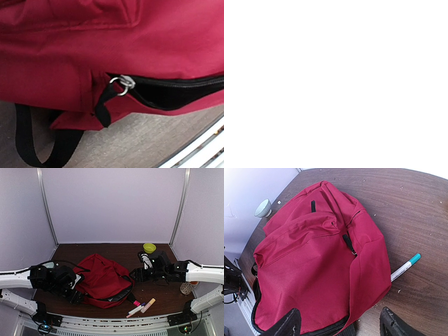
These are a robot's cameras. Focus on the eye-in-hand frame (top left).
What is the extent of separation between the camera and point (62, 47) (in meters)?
0.122

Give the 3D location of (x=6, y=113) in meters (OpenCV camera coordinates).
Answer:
(-0.129, 0.035, 0.199)

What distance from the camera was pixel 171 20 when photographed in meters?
0.107

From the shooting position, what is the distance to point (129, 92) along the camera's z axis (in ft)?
0.415

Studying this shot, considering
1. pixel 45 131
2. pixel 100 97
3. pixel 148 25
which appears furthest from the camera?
pixel 45 131

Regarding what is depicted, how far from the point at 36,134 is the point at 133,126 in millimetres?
115

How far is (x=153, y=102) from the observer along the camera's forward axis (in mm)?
130

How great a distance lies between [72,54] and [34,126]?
12.2cm

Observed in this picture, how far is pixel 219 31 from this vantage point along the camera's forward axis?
0.361ft

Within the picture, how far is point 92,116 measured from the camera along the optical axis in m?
0.174

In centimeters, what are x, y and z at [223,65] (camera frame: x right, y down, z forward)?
(8.4, -1.4, 12.1)

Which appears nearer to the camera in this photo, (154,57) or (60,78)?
(154,57)

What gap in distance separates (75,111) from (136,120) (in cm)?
7.5

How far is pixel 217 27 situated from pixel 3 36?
0.520 feet

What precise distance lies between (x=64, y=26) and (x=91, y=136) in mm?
131

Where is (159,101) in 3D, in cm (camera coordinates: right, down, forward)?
(3.4, 1.3, 12.9)

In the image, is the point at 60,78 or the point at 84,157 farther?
the point at 84,157

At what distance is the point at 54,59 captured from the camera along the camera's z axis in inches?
5.07

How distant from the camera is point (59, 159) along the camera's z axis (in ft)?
0.525

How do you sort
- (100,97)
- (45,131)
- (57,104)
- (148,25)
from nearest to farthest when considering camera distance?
1. (148,25)
2. (100,97)
3. (57,104)
4. (45,131)

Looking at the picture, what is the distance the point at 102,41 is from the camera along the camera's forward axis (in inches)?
4.62

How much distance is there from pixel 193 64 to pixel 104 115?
78 millimetres

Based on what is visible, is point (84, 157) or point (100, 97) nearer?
point (100, 97)
